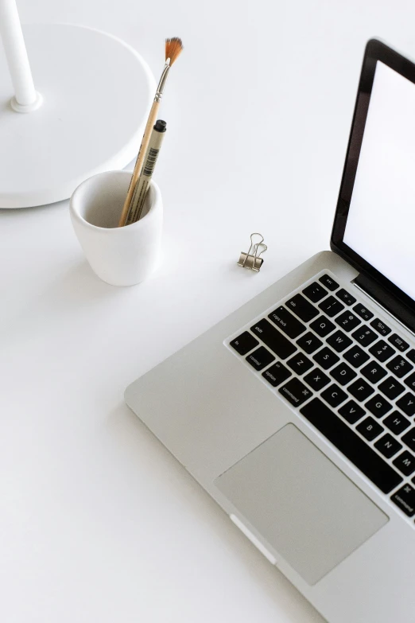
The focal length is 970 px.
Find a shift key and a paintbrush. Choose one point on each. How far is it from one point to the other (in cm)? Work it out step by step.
Shift key: pixel (273, 339), depth ≈ 75.9 cm
Paintbrush: pixel (153, 113), depth ≈ 72.2 cm
Offset across the image ≈ 19.3 cm
Depth offset = 75.9 − 72.2 = 3.7 cm
Total distance = √(offset across the image² + depth offset²) = √(19.3² + 3.7²) = 19.7 cm
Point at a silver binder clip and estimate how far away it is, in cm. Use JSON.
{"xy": [253, 255], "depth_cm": 82.7}
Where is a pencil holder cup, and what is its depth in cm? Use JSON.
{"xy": [112, 239], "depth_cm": 74.7}
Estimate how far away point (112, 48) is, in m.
0.916
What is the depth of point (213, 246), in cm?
83.9
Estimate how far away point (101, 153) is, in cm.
85.0
